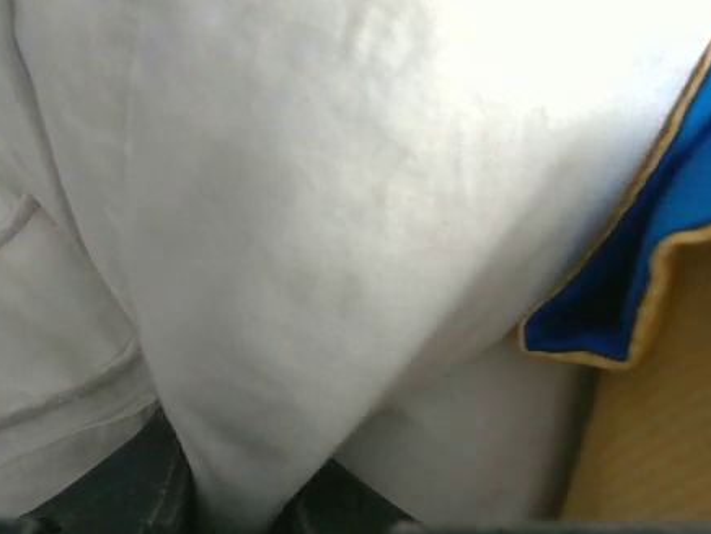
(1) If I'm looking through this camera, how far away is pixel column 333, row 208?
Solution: About 82 mm.
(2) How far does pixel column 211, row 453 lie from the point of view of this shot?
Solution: It's about 93 mm away.
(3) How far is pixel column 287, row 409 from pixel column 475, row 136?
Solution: I get 40 mm.
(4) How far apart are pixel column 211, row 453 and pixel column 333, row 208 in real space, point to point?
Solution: Straight line: 38 mm.
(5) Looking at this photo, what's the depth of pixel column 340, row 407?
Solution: Depth: 90 mm.
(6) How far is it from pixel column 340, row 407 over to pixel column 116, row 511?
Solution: Around 30 mm, point to point.
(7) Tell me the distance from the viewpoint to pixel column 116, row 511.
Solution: I'd say 77 mm.
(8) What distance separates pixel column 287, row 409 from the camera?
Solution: It's 89 mm away.
